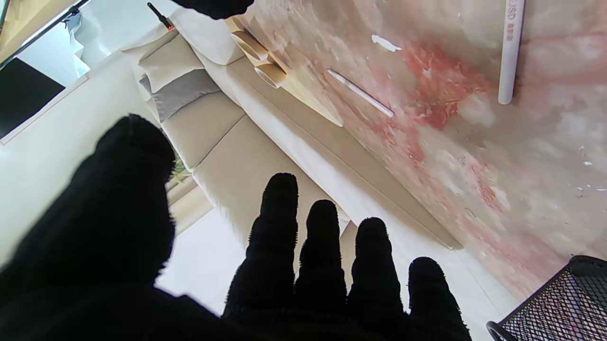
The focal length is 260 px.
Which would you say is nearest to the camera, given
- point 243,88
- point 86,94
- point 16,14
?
point 243,88

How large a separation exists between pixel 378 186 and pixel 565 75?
438 mm

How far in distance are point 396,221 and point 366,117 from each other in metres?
0.223

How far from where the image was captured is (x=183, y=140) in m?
0.725

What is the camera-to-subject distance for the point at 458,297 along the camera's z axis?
0.458 metres

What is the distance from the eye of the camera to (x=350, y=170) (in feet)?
1.954

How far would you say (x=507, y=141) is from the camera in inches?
8.13

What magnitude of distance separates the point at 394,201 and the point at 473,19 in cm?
42.4

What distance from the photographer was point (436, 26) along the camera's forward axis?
0.188m

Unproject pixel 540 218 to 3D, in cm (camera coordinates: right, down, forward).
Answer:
(21.4, 4.0, 23.5)

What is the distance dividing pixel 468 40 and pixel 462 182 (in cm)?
19.0

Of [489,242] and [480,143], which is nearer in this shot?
[480,143]

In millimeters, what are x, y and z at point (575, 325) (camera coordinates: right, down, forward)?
(200, 113, 188)

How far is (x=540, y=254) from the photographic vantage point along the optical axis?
0.901 feet

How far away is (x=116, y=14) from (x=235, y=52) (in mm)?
1975

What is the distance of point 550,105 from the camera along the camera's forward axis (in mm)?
155

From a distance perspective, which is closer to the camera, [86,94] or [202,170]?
[202,170]

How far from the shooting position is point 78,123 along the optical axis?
850 mm

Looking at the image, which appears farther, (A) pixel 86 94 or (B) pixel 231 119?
(A) pixel 86 94

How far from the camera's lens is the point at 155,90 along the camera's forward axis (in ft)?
2.760

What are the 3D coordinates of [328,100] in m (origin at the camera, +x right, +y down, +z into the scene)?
(0.047, -0.164, 0.576)

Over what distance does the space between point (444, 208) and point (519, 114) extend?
0.929 feet

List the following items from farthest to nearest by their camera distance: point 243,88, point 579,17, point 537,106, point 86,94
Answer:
1. point 86,94
2. point 243,88
3. point 537,106
4. point 579,17
